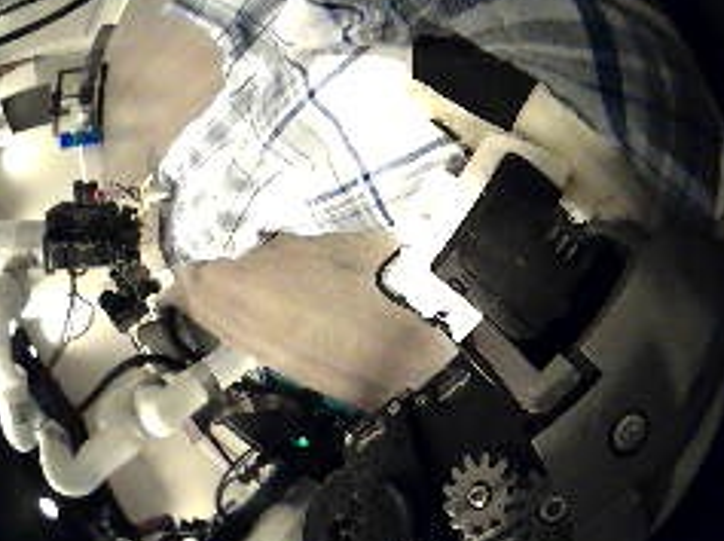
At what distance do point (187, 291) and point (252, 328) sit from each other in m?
0.233

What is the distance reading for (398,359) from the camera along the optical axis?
0.242m

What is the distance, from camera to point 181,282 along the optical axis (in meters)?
0.435

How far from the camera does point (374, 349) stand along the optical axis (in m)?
0.252

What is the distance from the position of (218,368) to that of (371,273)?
0.485 metres

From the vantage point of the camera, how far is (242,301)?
333 millimetres

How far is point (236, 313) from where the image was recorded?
35.7cm

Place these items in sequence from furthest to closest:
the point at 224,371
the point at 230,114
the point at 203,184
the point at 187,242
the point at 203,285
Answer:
the point at 224,371
the point at 203,285
the point at 187,242
the point at 203,184
the point at 230,114

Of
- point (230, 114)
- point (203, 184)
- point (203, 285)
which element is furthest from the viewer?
point (203, 285)

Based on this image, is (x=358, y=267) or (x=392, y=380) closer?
(x=358, y=267)

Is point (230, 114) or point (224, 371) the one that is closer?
point (230, 114)

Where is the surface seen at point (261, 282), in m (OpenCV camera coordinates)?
(-0.137, 0.018, 0.295)

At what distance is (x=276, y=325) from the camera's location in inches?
12.37

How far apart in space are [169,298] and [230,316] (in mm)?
358

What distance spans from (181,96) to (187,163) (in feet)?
0.453

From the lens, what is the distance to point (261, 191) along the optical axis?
0.647ft

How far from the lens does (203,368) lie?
1.452ft

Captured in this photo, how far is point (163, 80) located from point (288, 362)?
1.866 feet

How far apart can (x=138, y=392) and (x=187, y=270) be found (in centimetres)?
30.7

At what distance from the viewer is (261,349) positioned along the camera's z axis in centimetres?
36.3

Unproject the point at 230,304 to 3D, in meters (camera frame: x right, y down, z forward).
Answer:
(-0.225, 0.060, 0.357)

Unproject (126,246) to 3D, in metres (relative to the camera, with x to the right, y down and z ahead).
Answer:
(-0.349, -0.035, 0.234)

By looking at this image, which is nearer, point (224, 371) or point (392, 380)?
point (392, 380)
